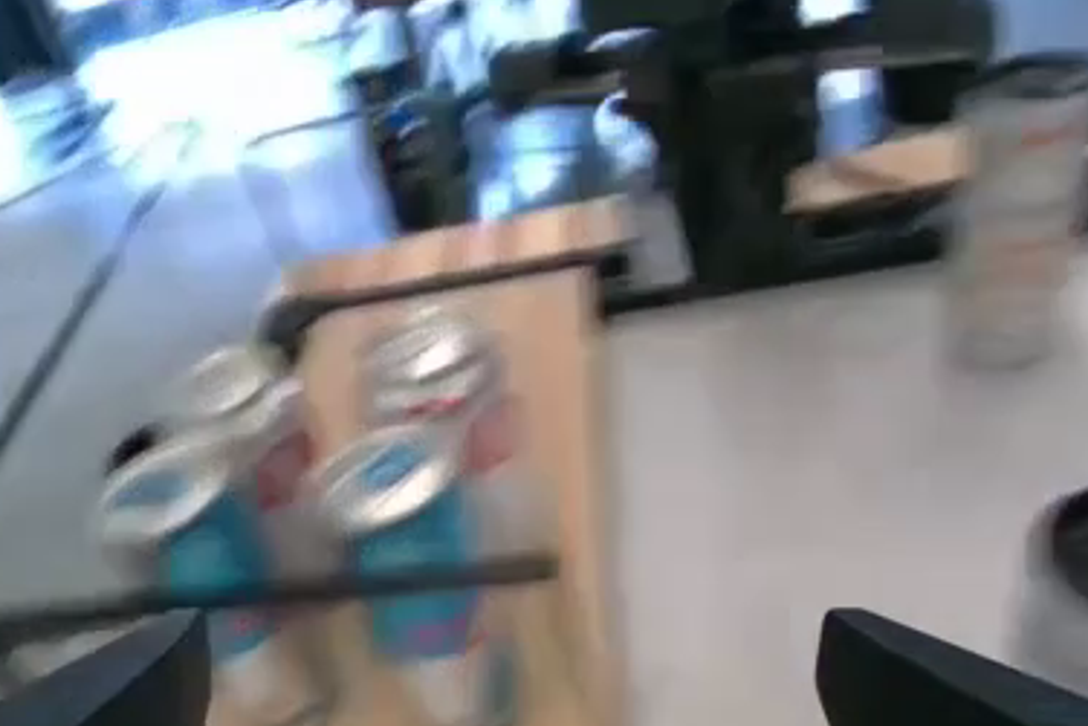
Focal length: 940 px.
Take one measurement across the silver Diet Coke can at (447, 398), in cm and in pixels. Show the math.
Actual size ≈ 10.7 cm
Endpoints: (390, 333), (538, 503)
Size in the image = √((538 - 390)² + (503 - 333)²) = 225 px
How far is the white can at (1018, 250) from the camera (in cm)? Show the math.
Actual size ≈ 16.1 cm
Endpoints: (1006, 365), (1039, 57)
Size in the image = √((1039 - 1006)² + (365 - 57)²) = 310 px
Depth = focal length · actual size / size in the image = 940 · 16.1 / 310 = 48.8 cm
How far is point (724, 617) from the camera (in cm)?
45.8
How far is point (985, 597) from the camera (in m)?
0.43
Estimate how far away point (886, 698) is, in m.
0.09
